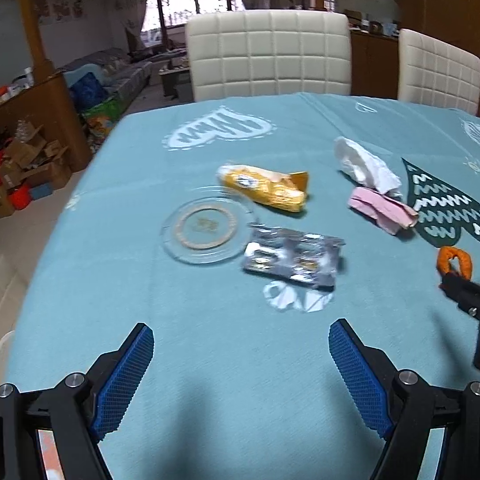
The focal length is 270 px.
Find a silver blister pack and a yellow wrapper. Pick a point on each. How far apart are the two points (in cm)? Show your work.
Silver blister pack: at (292, 257), depth: about 20.9 cm
Yellow wrapper: at (268, 187), depth: about 24.2 cm
Difference across the image: about 6.5 cm
Depth difference = 24.2 - 20.9 = 3.3 cm
Distance = sqrt(difference across the image^2 + depth difference^2) = sqrt(6.5^2 + 3.3^2) = 7.3 cm
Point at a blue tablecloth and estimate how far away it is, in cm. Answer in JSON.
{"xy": [241, 372], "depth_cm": 15.7}
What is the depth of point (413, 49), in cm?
48.4
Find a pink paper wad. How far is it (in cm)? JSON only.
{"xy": [383, 208], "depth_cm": 21.7}
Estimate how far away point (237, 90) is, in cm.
56.1
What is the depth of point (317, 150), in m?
0.320
